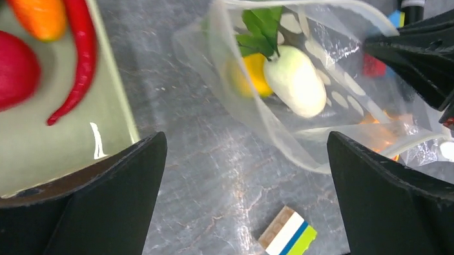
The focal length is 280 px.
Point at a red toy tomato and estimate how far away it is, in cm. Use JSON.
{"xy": [5, 64], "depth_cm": 24.9}
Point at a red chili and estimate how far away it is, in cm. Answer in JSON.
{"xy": [81, 24], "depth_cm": 30.1}
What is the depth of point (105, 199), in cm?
8.6
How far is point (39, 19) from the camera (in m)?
0.271
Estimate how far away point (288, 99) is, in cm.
31.4
